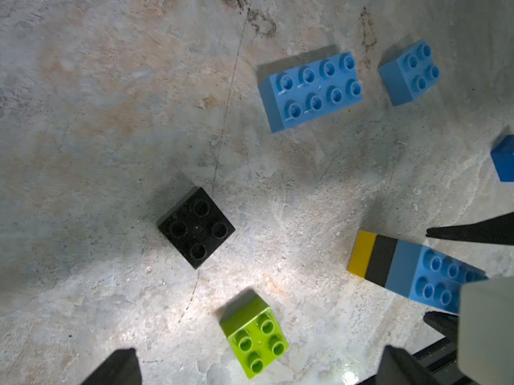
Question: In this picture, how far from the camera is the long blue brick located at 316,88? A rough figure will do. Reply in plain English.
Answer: In this image, the depth of the long blue brick located at 316,88 is roughly 19 centimetres.

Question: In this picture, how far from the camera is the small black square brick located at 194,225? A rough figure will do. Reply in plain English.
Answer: In this image, the depth of the small black square brick located at 194,225 is roughly 17 centimetres.

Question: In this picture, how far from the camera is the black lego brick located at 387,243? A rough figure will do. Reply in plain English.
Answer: In this image, the depth of the black lego brick located at 387,243 is roughly 20 centimetres.

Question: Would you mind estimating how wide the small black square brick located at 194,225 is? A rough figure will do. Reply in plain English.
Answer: For the small black square brick located at 194,225, the width is 3 centimetres.

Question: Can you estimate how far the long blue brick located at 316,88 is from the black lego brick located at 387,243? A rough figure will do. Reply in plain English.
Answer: Taking depth into account, the black lego brick located at 387,243 and the long blue brick located at 316,88 are 11 centimetres apart.

